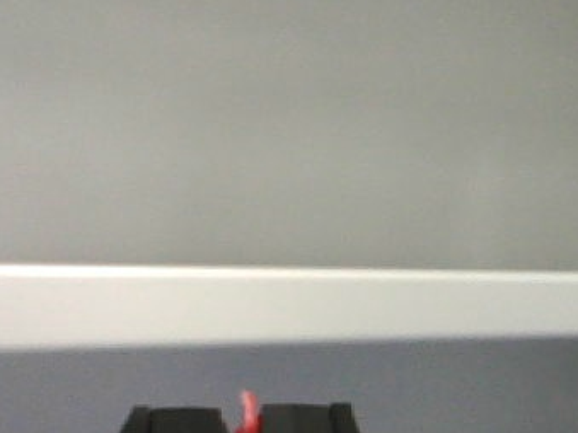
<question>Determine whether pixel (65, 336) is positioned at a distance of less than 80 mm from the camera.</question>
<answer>No</answer>
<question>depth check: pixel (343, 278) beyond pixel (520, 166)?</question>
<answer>No</answer>
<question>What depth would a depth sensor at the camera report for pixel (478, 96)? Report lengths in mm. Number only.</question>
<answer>709</answer>
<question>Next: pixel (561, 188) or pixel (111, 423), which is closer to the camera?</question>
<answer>pixel (111, 423)</answer>
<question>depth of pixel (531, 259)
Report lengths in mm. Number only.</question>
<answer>726</answer>
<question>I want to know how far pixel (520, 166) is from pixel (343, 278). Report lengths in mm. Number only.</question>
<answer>536</answer>
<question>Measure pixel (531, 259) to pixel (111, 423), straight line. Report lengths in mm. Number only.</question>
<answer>383</answer>
